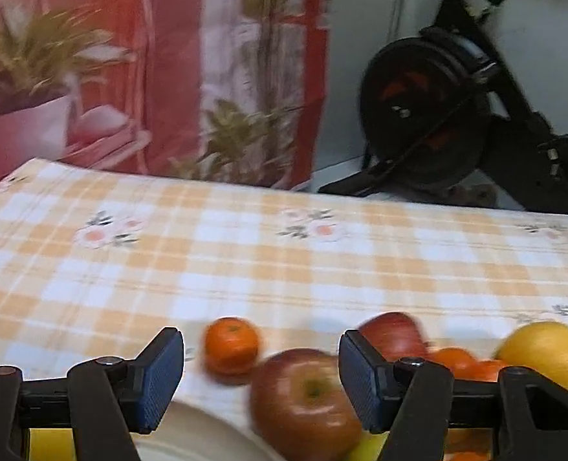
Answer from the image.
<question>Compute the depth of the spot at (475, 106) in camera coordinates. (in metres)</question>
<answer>1.25 m</answer>
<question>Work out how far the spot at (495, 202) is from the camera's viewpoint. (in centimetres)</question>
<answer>147 cm</answer>
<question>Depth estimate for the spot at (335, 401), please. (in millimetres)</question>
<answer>226 mm</answer>
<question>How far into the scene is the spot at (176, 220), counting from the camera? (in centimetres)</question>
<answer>45 cm</answer>
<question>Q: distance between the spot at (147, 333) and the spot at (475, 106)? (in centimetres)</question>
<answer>120 cm</answer>
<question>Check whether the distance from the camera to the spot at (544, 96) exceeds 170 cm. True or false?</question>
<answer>false</answer>
